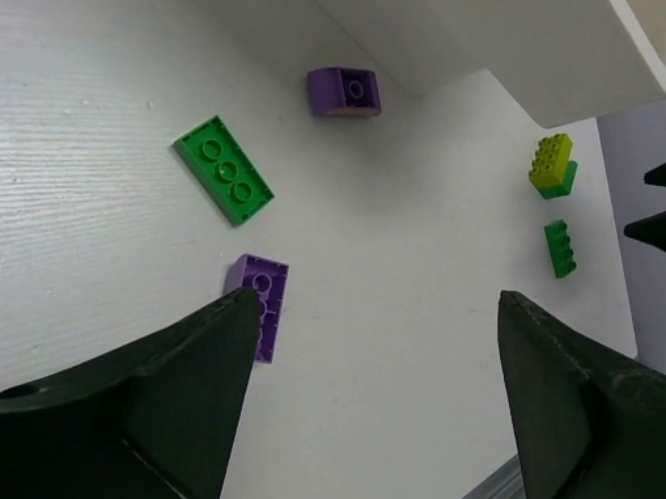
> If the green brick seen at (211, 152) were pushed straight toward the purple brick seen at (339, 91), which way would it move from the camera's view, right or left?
right
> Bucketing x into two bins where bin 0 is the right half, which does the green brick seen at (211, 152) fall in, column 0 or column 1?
column 1
